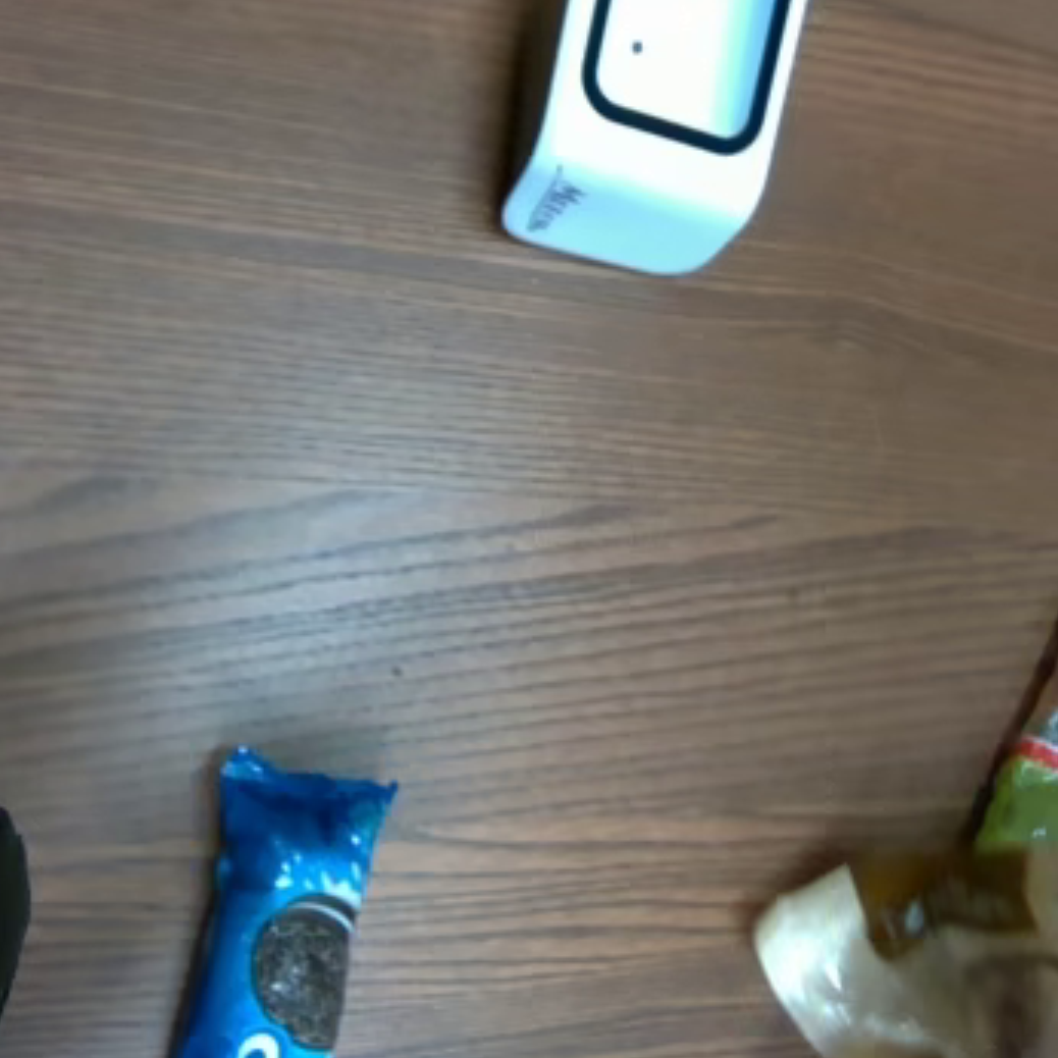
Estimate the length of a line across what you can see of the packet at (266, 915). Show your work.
True span ≈ 4.3 cm
Opposite edges: (215, 904), (349, 935)
Apparent span = √((349 − 215)² + (935 − 904)²) = 138 px
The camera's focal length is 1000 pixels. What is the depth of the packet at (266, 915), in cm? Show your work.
Distance = focal length × true span / apparent span = 1000 × 4.3 / 138 = 31.2 cm
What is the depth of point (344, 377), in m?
0.366
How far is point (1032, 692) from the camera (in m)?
0.460
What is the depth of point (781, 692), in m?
0.412
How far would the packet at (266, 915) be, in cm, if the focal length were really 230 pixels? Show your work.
Distance = focal length × true span / apparent span = 230 × 4.3 / 138 = 7.2 cm
